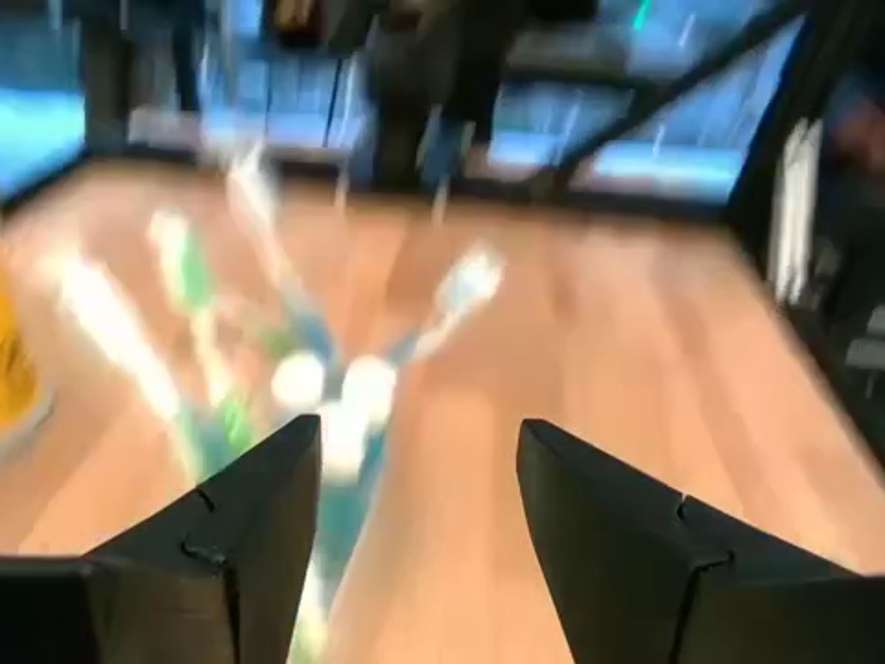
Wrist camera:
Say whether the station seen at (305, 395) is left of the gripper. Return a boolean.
True
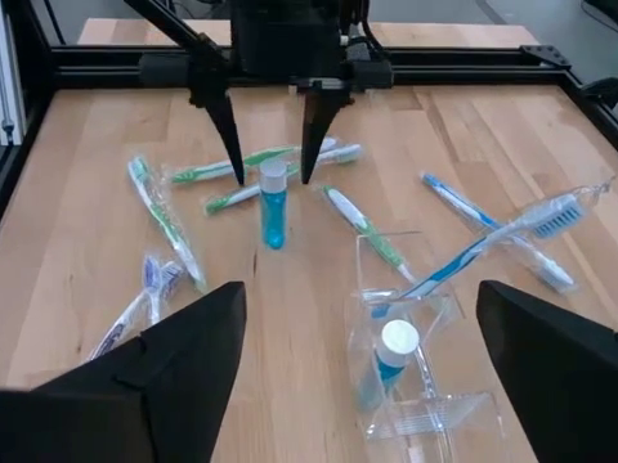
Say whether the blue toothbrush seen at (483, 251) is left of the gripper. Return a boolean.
False
